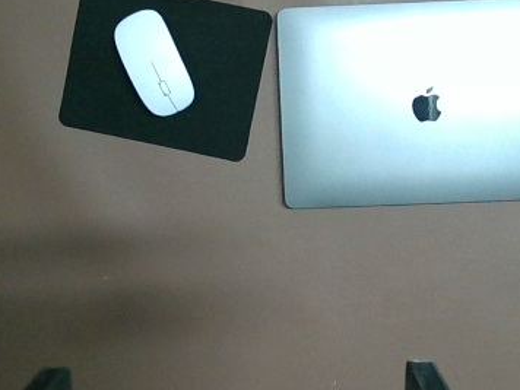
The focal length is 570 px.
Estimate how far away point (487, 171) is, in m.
0.597
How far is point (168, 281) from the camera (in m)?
0.626
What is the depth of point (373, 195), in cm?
60.3
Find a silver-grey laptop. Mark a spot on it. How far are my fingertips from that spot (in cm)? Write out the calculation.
Where the fingertips would meet: at (242, 376), depth ≈ 16.4 cm
Silver-grey laptop: at (414, 104), depth ≈ 59.3 cm
Forward = object depth - fingertip depth = 59.3 - 16.4 = 42.9 cm
Right of the fingertips ≈ 15.3 cm
Down from the fingertips ≈ -12.3 cm
Total distance = sqrt(forward^2 + right^2 + down^2) = sqrt(42.9^2 + 15.3^2 + (-12.3)^2) = 47.2 cm
